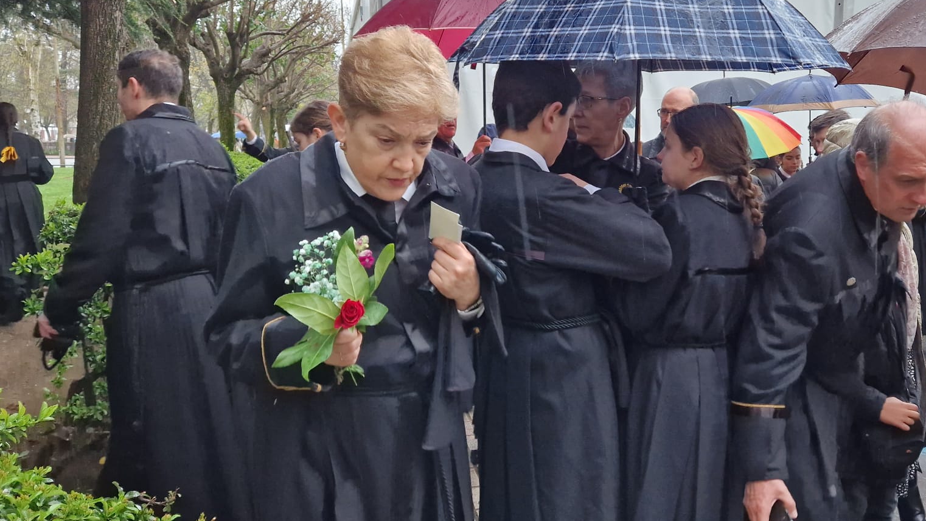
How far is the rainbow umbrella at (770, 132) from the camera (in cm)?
443.0
